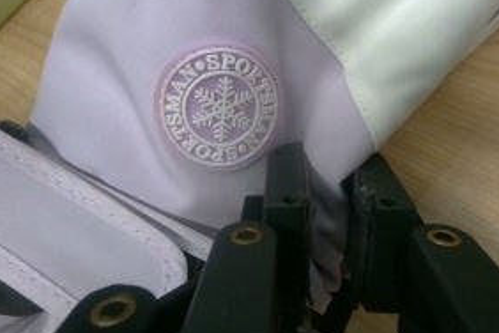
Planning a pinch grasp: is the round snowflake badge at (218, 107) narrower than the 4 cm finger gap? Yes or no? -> Yes
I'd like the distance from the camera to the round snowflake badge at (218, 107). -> Approximately 83 mm.
